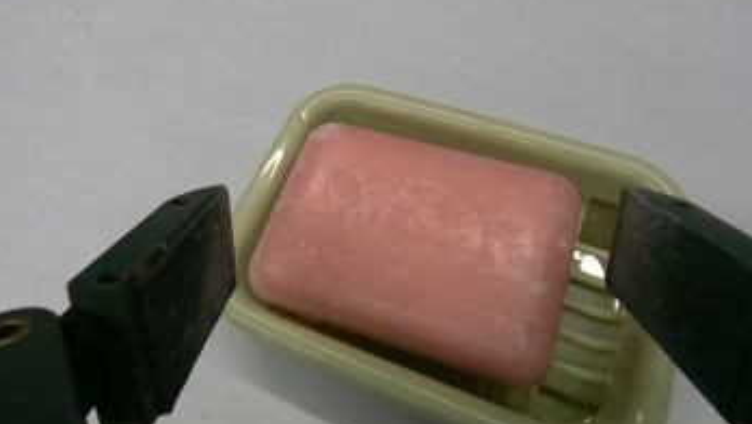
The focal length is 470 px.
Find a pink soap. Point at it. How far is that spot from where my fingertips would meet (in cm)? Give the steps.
Where the fingertips would meet: at (418, 230), depth ≈ 11.2 cm
Pink soap: at (415, 247), depth ≈ 11.4 cm
Forward = object depth - fingertip depth = 11.4 - 11.2 = 0.2 cm
Right of the fingertips ≈ 0.0 cm
Down from the fingertips ≈ 0.4 cm
Distance = √(forward² + right² + down²) = √(0.2² + 0.0² + 0.4²) = 0.4 cm
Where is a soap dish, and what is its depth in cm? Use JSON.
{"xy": [597, 405], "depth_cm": 11.4}
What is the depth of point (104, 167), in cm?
19.4
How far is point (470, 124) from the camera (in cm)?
14.4
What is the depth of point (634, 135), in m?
0.172
